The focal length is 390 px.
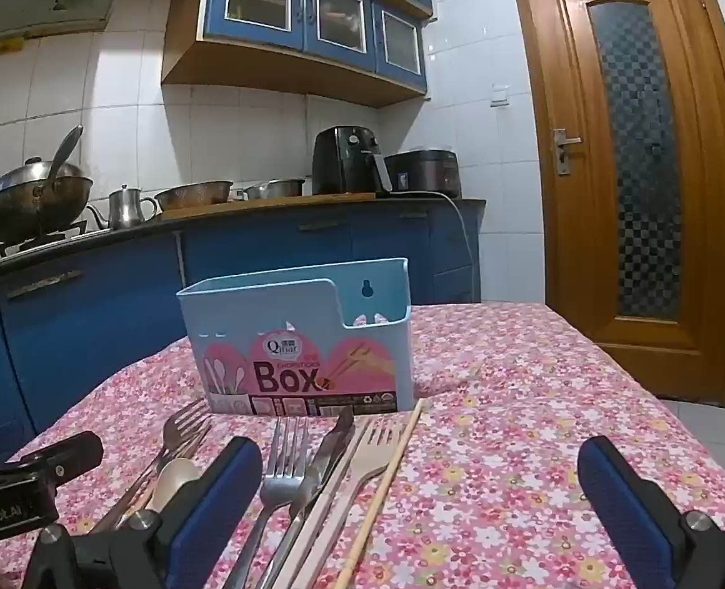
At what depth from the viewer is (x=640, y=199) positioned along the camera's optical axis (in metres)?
1.087

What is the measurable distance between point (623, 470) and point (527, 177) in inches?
60.79

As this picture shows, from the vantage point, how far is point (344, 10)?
117.8 centimetres

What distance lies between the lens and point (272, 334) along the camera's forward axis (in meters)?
0.282

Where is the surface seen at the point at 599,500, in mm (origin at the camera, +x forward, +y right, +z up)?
(76, 61, -54)

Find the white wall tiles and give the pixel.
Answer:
(122, 78)

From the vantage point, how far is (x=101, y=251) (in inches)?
22.19

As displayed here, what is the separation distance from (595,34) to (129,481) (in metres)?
1.736

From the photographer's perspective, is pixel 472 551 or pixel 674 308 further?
pixel 674 308

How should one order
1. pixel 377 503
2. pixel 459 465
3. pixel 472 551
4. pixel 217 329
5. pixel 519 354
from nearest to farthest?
pixel 472 551, pixel 377 503, pixel 459 465, pixel 217 329, pixel 519 354

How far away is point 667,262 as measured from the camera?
1.061m

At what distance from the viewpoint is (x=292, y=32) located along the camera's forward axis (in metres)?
1.026

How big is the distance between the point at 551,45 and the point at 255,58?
1.089 metres

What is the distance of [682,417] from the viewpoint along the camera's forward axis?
0.978 meters

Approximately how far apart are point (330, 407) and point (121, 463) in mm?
178

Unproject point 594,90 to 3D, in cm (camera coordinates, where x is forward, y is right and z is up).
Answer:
(108.9, 81.9, 79.5)

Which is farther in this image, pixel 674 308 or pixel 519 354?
pixel 674 308

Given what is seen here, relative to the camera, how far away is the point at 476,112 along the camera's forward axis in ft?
4.849

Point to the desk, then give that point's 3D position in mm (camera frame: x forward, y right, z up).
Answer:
(510, 459), at (195, 84, -95)
